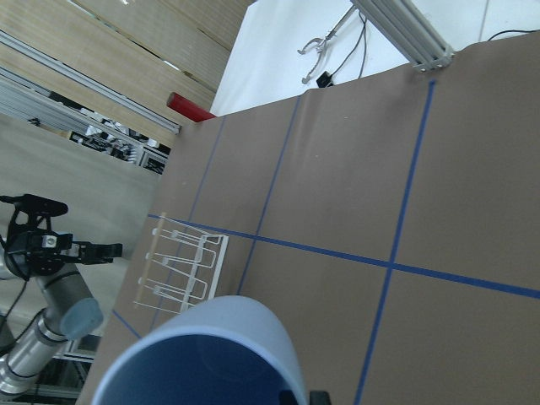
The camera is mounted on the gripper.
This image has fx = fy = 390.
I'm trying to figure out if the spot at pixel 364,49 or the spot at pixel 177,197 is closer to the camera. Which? The spot at pixel 364,49.
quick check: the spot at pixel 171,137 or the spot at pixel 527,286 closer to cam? The spot at pixel 527,286.
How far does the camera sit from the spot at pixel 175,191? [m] 1.47 metres.
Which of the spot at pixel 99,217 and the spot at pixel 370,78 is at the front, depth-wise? The spot at pixel 370,78.
